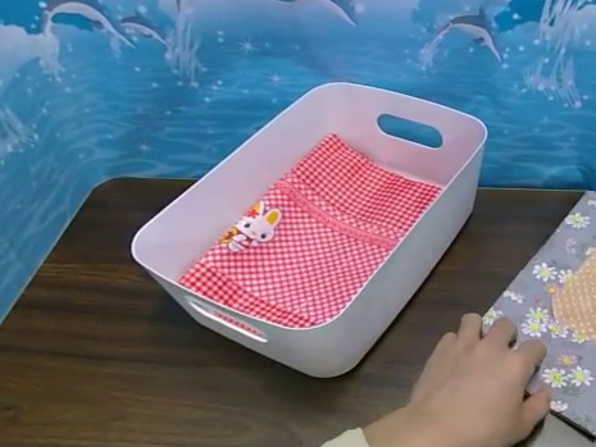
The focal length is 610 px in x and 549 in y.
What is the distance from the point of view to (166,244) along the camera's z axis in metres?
0.561

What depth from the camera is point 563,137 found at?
0.627m

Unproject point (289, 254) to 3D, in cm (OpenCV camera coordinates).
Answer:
(-0.6, 3.4, 62.1)

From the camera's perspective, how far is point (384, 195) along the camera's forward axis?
67.4 centimetres

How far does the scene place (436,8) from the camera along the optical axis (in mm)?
555

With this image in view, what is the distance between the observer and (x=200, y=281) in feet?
1.931

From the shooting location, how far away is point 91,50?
26.21 inches

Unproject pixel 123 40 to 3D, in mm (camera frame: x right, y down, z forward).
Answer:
(-162, -195, 638)

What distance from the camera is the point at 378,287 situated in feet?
1.587

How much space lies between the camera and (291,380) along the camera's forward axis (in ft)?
1.799

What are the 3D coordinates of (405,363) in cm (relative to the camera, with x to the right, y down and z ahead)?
(9.3, 13.5, 52.1)

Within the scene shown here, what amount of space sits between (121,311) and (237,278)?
0.132 meters

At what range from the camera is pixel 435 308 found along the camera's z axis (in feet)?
1.817

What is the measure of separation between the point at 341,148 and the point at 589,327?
342 millimetres
